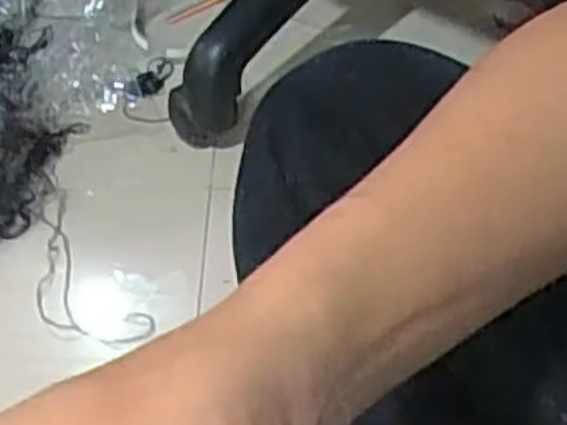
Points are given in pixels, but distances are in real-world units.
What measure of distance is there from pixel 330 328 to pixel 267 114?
0.227 m

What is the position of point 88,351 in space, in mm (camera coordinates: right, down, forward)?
(-144, 102, 691)

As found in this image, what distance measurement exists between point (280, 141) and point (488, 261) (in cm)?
16.2

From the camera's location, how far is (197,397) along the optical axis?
0.761ft

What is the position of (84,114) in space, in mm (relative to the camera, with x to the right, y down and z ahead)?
(-178, -87, 834)

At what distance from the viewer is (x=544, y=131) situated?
348 millimetres

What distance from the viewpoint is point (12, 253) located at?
74.5 centimetres

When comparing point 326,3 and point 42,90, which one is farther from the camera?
point 326,3

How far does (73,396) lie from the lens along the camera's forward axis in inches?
9.30

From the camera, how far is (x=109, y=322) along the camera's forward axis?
70.5 centimetres

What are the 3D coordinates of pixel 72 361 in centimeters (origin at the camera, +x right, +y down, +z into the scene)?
(-15.5, 10.9, 68.7)

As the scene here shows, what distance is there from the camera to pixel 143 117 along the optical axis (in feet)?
2.804

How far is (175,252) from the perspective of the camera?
757 millimetres

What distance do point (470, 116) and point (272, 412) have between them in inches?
6.07

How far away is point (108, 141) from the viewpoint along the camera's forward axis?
0.837 meters

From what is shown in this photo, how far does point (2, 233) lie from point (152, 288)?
0.458 feet

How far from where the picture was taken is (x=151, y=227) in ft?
2.538

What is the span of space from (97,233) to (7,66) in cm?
17.7

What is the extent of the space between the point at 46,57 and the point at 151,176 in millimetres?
144
